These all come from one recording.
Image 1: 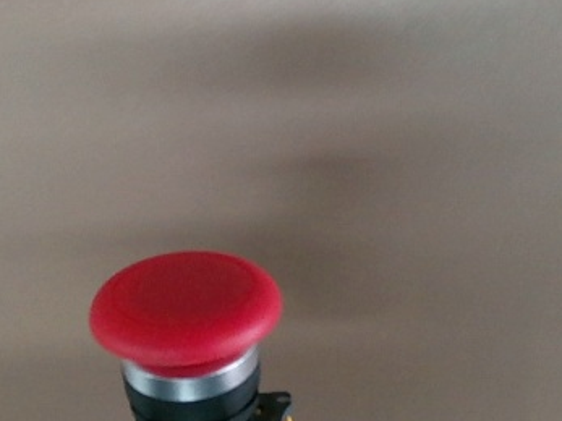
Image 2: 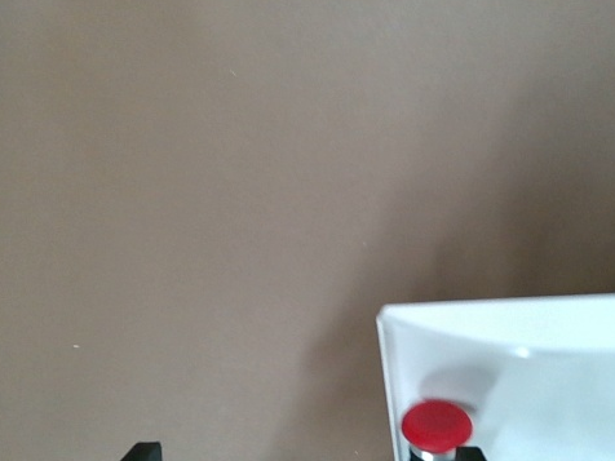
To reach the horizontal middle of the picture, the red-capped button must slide left.
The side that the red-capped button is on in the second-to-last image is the left.
